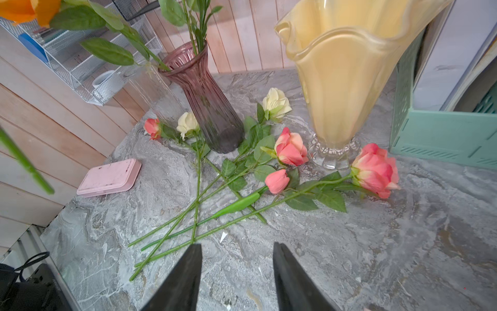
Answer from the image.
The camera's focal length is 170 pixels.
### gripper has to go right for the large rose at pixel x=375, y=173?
Yep.

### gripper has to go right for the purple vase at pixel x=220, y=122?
Nope.

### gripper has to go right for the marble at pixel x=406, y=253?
Yep.

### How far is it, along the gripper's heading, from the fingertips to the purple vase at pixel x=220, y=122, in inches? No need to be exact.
12 in in the pointing direction.

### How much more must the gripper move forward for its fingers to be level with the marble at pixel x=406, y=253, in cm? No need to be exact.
9 cm forward.

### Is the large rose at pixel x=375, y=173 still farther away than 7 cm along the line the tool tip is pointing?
Yep.

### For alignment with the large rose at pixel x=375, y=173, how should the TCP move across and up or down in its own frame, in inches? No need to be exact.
It's 8 in right and 2 in down.

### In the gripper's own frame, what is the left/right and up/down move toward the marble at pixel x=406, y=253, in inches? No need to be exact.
It's 9 in right and 5 in down in the gripper's frame.

